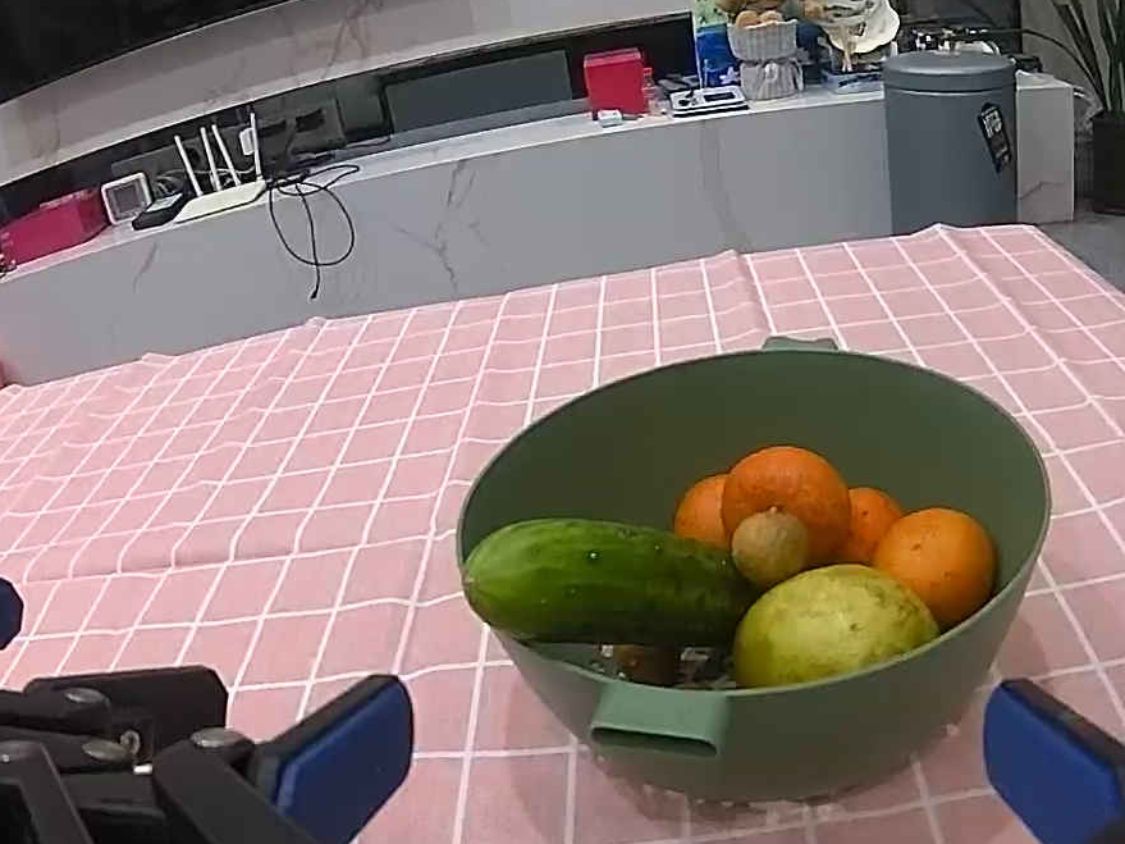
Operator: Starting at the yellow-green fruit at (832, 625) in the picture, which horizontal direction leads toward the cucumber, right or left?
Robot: Left.
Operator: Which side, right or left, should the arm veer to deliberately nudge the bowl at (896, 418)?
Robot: Right.
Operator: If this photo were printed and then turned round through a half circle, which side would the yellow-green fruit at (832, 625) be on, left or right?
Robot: Left.
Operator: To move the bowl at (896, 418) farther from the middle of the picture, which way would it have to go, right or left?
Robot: Right.
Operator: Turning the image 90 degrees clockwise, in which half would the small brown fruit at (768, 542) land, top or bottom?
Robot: Bottom.
